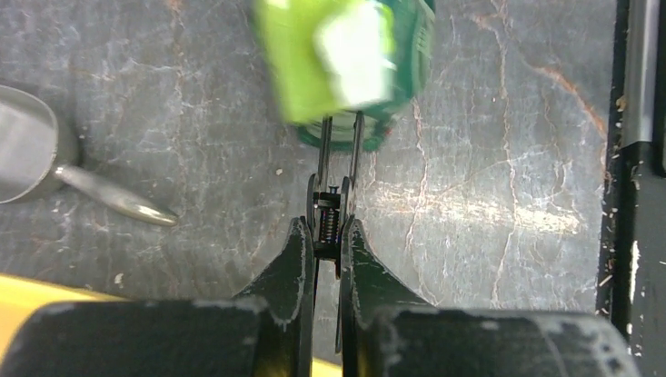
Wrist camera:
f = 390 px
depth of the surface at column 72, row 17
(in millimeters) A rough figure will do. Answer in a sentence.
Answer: The depth at the surface at column 72, row 17 is 328 mm.
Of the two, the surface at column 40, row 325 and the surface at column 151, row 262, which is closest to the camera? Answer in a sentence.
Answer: Checking the surface at column 40, row 325 against the surface at column 151, row 262, the one with less depth is the surface at column 40, row 325.
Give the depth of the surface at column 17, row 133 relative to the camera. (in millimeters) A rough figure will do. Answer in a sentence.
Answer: The depth of the surface at column 17, row 133 is 306 mm.
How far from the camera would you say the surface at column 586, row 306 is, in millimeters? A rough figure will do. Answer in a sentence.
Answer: From where the picture was taken, the surface at column 586, row 306 is about 286 mm away.
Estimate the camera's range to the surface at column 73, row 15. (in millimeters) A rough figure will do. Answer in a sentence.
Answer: From the lens, the surface at column 73, row 15 is about 329 mm away.
